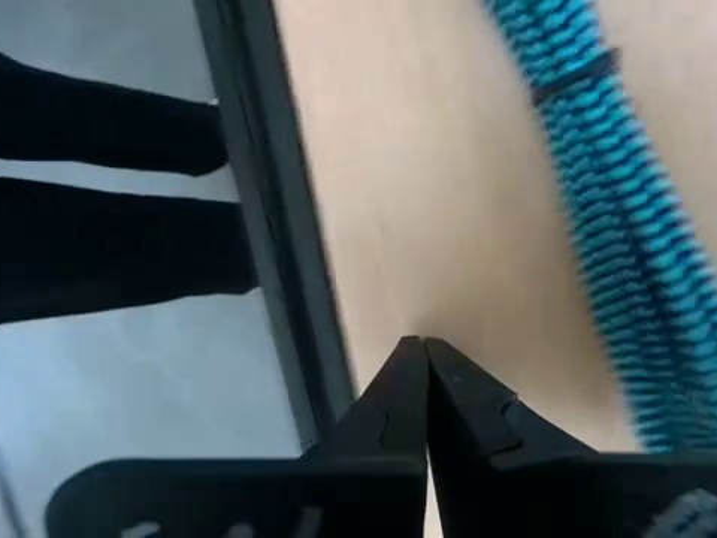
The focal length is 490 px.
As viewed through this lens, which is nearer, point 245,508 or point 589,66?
point 245,508

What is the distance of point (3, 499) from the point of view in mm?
1200

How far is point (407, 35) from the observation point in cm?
9.1

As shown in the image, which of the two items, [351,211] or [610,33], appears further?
[351,211]

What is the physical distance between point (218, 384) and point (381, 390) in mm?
880

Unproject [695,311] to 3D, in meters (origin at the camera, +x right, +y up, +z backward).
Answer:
(0.056, -0.007, -0.078)

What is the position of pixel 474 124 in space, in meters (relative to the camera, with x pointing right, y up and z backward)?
(0.022, 0.027, -0.090)

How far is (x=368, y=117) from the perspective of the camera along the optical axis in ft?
0.323

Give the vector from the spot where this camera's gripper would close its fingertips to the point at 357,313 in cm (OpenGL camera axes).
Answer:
(-1.5, 0.9, -0.2)

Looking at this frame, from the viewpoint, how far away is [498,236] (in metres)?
0.093

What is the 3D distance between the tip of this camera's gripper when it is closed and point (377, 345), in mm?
11

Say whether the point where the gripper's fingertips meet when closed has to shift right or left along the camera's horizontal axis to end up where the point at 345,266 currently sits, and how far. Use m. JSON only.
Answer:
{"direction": "left", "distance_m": 0.018}

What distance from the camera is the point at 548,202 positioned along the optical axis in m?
0.088

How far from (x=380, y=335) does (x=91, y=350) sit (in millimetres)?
1050

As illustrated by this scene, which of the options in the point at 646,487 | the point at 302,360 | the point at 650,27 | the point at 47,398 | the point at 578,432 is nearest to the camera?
the point at 646,487

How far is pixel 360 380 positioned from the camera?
0.114m

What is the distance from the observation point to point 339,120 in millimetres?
101

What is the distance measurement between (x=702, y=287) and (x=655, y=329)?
1.0 centimetres

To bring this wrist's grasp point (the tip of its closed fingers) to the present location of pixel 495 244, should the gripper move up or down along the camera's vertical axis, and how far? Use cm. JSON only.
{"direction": "up", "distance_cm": 2.4}

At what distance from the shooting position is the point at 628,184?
7.8cm

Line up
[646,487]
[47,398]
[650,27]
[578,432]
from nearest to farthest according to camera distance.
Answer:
[646,487] → [650,27] → [578,432] → [47,398]

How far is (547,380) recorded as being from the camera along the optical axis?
96mm

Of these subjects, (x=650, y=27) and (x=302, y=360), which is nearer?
(x=650, y=27)

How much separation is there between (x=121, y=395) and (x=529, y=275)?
1.059 metres

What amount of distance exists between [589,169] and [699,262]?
2.3 cm

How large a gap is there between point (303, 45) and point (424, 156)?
0.034 meters

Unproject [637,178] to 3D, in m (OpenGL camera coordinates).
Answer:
(0.046, 0.015, -0.078)
